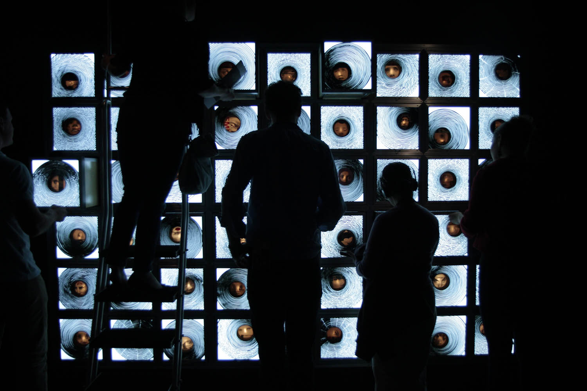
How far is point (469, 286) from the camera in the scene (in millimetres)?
2176

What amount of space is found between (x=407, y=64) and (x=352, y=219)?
1.05m

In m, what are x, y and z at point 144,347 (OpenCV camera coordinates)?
(-0.62, 0.63, 1.39)

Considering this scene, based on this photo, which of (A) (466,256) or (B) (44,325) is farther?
(A) (466,256)

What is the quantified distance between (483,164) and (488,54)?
2.29 feet

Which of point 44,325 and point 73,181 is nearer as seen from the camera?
point 44,325

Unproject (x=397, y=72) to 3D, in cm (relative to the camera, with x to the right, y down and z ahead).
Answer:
(66, -78, 213)

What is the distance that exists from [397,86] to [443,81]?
0.30 m

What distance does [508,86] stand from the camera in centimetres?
215

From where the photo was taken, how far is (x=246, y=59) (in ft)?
6.64

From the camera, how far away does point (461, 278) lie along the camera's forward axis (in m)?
2.18

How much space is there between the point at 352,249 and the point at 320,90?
1001mm

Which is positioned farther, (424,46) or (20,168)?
(424,46)

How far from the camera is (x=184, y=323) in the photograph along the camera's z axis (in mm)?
2111

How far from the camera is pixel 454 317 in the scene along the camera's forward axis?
218cm

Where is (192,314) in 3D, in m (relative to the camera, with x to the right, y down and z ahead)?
(-0.63, 0.75, 2.10)

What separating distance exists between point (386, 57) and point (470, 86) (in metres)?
0.57

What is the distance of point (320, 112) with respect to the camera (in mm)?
2066

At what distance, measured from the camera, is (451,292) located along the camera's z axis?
2.18 m

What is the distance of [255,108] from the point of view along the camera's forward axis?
2.06 m

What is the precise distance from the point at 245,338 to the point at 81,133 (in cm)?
164
